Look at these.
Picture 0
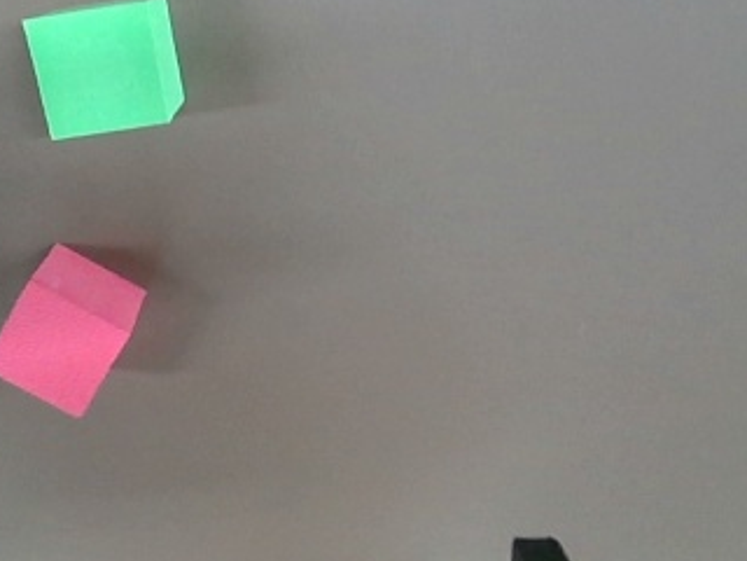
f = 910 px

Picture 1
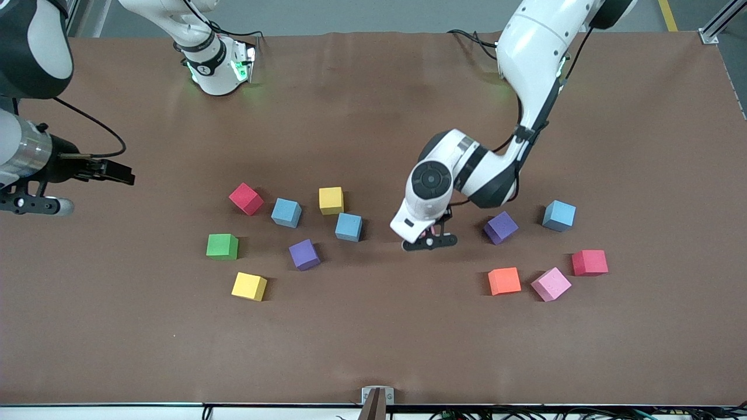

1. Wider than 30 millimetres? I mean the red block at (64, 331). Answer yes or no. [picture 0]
yes
